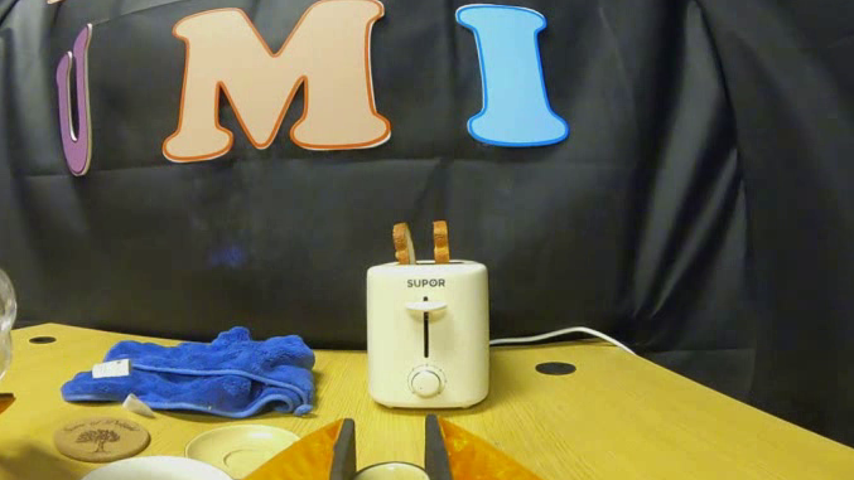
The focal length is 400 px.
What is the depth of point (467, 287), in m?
0.382
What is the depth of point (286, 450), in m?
0.112
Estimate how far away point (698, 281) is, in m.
0.524
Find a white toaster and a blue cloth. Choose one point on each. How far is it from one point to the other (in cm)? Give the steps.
White toaster: pixel (424, 297), depth ≈ 38.4 cm
Blue cloth: pixel (239, 376), depth ≈ 38.4 cm
Offset in the image plane ≈ 21.6 cm
Depth offset = 38.4 - 38.4 = 0.0 cm
Distance = √(offset in the image plane² + depth offset²) = √(21.6² + 0.0²) = 21.6 cm
